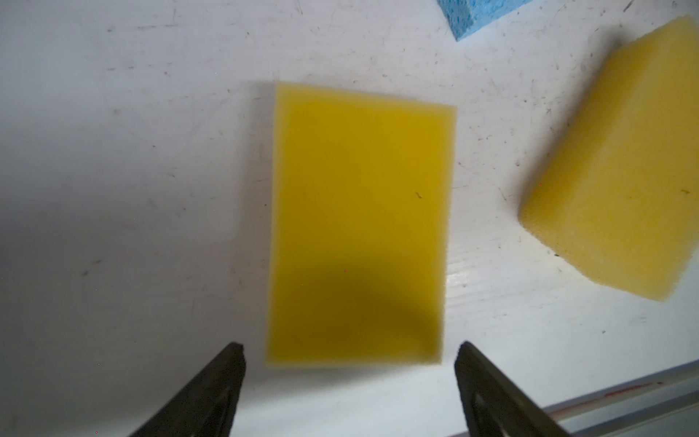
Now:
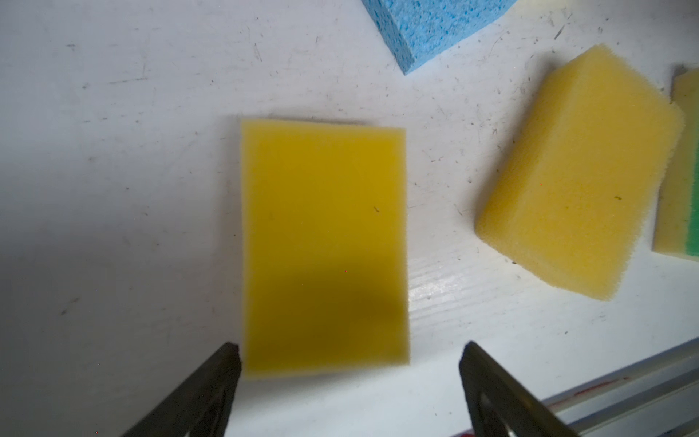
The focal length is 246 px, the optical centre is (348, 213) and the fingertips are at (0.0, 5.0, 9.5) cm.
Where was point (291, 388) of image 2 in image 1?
[309, 376]
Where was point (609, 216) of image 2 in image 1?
[674, 210]
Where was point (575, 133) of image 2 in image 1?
[646, 116]
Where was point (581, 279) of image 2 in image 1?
[637, 277]
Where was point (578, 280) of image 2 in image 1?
[633, 277]
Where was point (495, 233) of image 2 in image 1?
[545, 222]
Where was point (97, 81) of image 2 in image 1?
[124, 25]
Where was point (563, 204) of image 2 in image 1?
[625, 194]
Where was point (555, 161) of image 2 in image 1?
[621, 145]
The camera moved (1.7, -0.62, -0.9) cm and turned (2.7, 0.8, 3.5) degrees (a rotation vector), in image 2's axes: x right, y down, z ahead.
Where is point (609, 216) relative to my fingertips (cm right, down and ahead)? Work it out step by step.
In image 1: (674, 210)
Lens distortion: small
Without the rotation = (674, 210) rotated by (-2.7, -0.8, -3.5) degrees = (664, 202)
Shift in x = 664 - 609 = 55 px
Pixels from centre = 664 - 348 = 316 px
Depth = (focal length × move right - pixels from centre × move ahead) / shift = (246 × 1.7 - 316 × (-0.9)) / 55 = (418.2 - (-284.4)) / 55 = 702.6 / 55 = 12.8 cm
Right of the camera = (x - centre x) × depth / focal length = (609 - 348) × 12.8 / 246 = 13.6 cm
Down from the camera = (y - centre y) × depth / focal length = (216 - 213) × 12.8 / 246 = 0.2 cm
From the fingertips = (right, down, depth) - fingertips = (13.6, 0.2, 12.8) - (0.0, 5.0, 9.5) = (13.6, -4.8, 3.3) cm
Between the fingers? no
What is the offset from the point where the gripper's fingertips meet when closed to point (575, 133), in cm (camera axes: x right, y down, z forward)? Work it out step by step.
In image 1: (646, 116)
Lens distortion: small
Without the rotation = (646, 116) rotated by (-2.7, -0.8, -3.5) degrees = (626, 113)
Shift in x = 626 - 575 = 51 px
Pixels from centre = 626 - 348 = 278 px
Depth = (focal length × move right - pixels from centre × move ahead) / shift = (246 × 1.7 - 278 × (-0.9)) / 51 = (418.2 - (-250.2)) / 51 = 668.4 / 51 = 13.1 cm
Right of the camera ≈ 12.2 cm
Down from the camera ≈ -4.0 cm
From the fingertips = (right, down, depth) - fingertips = (12.2, -4.0, 13.1) - (0.0, 5.0, 9.5) = (12.2, -9.0, 3.6) cm
Between the fingers? no
